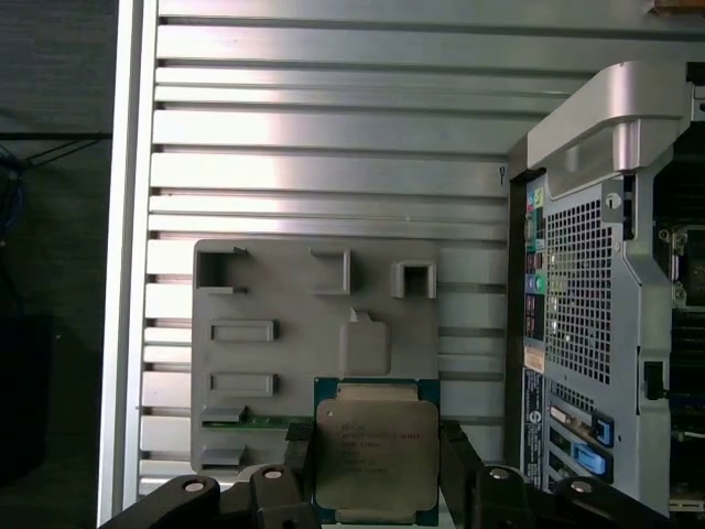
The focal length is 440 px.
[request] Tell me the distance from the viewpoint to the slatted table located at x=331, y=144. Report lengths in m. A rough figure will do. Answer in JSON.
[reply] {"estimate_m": 0.40}
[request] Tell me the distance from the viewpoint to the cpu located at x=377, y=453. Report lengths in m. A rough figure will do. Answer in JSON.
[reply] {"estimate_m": 0.15}
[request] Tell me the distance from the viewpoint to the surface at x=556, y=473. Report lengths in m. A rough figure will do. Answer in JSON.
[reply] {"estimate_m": 0.35}
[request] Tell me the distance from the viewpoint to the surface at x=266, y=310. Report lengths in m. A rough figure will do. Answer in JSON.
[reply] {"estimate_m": 0.39}
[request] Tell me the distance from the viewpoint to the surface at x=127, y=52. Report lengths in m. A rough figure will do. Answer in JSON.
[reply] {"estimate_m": 0.40}
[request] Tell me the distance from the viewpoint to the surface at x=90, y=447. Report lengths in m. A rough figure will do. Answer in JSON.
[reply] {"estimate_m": 1.21}
